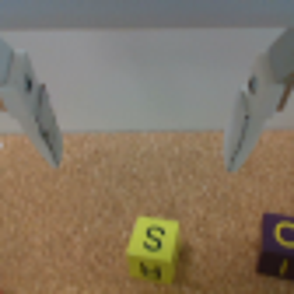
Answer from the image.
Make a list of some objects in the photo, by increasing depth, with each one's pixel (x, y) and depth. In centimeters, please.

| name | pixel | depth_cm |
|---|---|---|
| yellow letter cube | [152, 253] | 27.0 |
| dark purple letter cube | [278, 232] | 27.9 |

